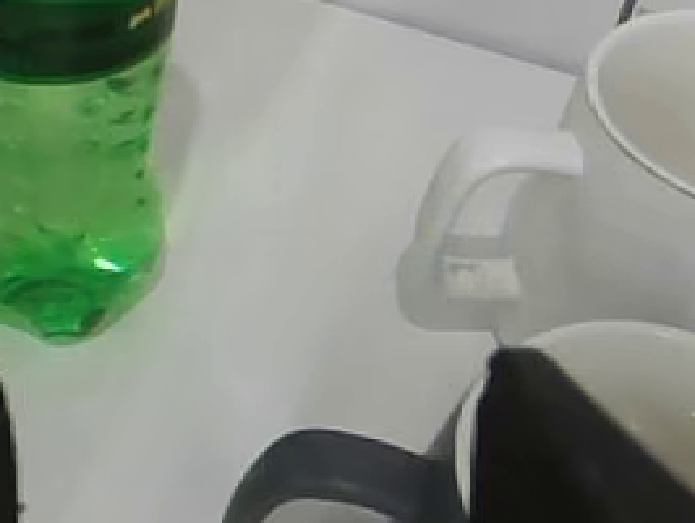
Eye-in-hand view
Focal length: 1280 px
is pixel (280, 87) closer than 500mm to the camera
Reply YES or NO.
YES.
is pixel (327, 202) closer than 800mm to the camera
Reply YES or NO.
YES.
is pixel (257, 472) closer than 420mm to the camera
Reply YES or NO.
YES.
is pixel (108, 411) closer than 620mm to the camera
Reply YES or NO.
YES.
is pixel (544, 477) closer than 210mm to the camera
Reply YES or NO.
YES.
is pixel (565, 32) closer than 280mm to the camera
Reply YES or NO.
NO.
